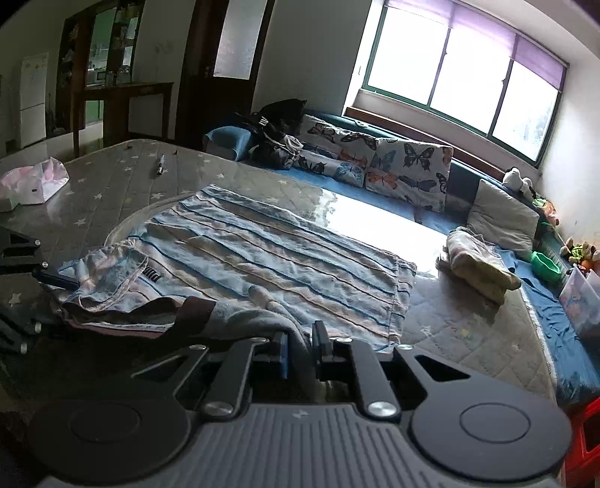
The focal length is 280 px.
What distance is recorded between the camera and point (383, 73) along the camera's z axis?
2.252 metres

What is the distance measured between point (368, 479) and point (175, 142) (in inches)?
120.90

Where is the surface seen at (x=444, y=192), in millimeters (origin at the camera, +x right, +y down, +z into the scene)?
(1018, -480, 1734)

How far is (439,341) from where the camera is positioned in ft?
1.092

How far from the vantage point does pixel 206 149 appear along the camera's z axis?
1.502 meters

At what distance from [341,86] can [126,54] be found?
2809 millimetres

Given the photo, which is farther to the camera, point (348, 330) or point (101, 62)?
point (101, 62)

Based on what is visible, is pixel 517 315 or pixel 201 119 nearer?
pixel 517 315

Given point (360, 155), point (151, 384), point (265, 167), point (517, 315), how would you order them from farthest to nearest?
point (360, 155) > point (265, 167) > point (517, 315) > point (151, 384)

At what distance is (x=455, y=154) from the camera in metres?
1.985

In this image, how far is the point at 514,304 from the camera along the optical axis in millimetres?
446

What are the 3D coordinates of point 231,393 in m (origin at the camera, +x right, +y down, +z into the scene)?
(-0.017, 0.034, 0.063)

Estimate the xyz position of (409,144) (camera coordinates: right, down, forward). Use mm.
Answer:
(758, -801, 1712)

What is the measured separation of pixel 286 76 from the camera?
74.83 inches

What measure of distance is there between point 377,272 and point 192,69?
2881 millimetres

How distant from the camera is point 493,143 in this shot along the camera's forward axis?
2.064 meters

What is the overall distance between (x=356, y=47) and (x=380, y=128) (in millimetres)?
701

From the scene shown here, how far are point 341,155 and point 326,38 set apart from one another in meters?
1.004

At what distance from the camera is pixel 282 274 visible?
368 millimetres

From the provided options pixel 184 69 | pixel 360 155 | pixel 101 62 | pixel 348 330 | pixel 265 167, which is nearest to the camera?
pixel 348 330

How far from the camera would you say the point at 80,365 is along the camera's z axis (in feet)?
0.635

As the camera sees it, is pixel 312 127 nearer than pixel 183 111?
Yes

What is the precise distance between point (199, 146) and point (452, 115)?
2.571 meters
